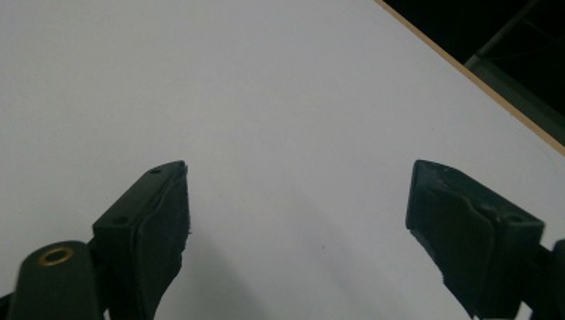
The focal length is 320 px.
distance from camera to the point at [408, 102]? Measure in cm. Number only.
29
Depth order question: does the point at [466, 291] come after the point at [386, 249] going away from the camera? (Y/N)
N
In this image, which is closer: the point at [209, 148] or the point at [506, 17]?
point at [209, 148]
